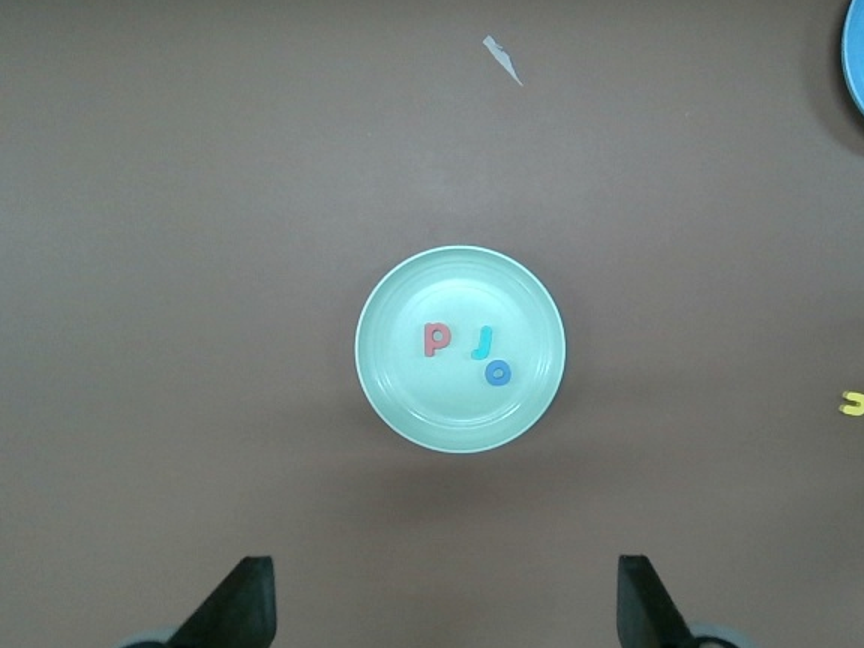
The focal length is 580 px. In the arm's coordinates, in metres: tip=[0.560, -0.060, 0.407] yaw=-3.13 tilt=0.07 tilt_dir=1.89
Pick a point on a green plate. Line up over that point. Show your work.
Green plate: at (461, 345)
Going straight down, the gripper lands at: (465, 348)
Gap right in the image ≈ -0.005 m
Gap up in the image ≈ 0.003 m
Image right, in the arm's axes = (cos(yaw), sin(yaw)) = (cos(-3.13), sin(-3.13)) = (-1.000, -0.012)
Image up, in the arm's axes = (-sin(yaw), cos(yaw)) = (0.012, -1.000)
Move = gap right · image right + gap up · image up = -0.005 · (-1.000, -0.012) + 0.003 · (0.012, -1.000) = (0.005, -0.003) m
New position = tip + move = (0.560, -0.060) + (0.005, -0.003) = (0.565, -0.063) m
Distance to move = √(0.005² + (-0.003)²) = 0.006 m
Lined up to begin with (within 0.02 m)? 0.006 < 0.02, so yes
